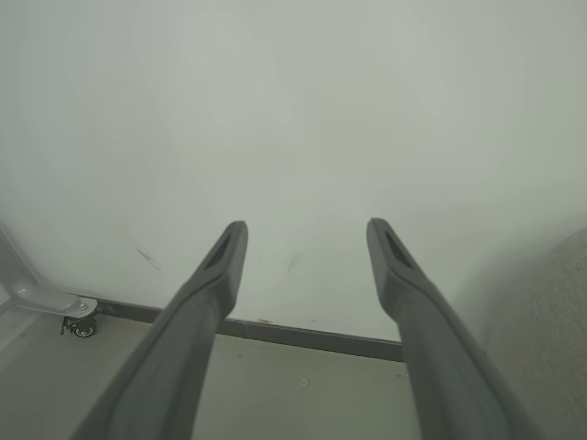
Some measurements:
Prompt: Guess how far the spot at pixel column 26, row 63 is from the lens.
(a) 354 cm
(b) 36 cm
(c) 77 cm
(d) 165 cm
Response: (b)

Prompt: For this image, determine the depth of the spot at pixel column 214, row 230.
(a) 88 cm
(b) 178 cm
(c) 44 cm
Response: (c)

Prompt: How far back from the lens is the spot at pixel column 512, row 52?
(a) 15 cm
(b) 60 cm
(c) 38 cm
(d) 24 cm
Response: (d)

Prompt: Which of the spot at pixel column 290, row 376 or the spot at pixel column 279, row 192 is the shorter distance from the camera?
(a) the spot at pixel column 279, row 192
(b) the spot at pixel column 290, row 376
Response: (a)

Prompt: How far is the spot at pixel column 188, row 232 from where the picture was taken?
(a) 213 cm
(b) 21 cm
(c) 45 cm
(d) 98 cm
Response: (c)

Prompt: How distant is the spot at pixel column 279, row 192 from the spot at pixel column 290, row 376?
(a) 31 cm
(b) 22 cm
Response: (a)

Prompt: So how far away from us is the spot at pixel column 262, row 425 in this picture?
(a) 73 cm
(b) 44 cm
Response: (b)

